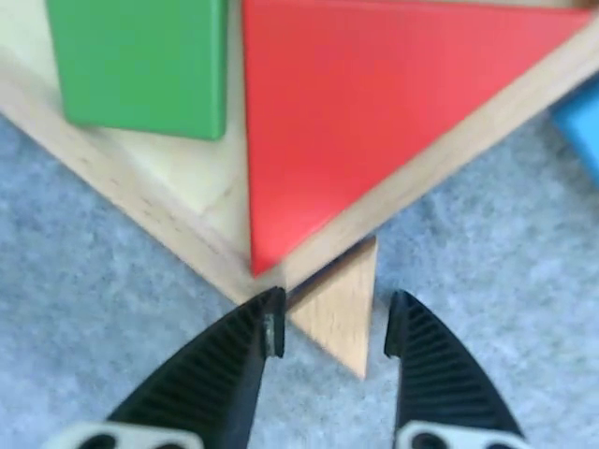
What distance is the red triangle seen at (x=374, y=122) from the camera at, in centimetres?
8.8cm.
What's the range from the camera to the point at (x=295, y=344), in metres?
0.134m.
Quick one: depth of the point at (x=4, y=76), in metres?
0.091m.
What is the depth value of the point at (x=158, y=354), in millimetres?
139mm.
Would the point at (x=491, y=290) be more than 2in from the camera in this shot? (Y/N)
Y.
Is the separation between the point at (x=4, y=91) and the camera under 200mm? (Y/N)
Y.
